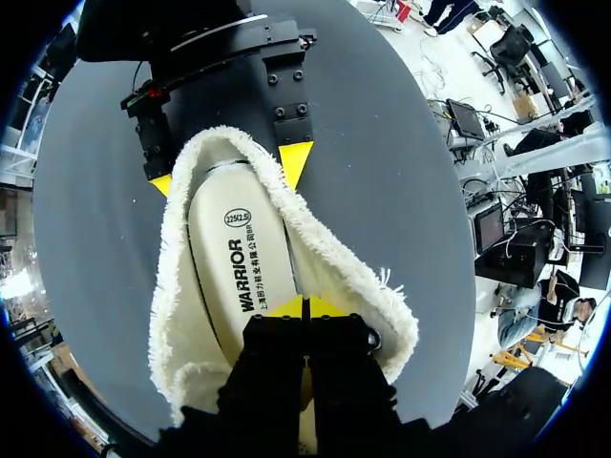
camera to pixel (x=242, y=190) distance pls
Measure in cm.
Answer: 11 centimeters
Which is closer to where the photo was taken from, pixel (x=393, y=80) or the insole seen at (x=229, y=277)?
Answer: the insole seen at (x=229, y=277)
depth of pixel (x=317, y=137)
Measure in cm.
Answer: 15 centimeters
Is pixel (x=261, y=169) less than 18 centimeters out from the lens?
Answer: yes
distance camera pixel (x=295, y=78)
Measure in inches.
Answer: 3 inches
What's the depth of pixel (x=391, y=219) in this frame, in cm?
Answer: 16 centimeters
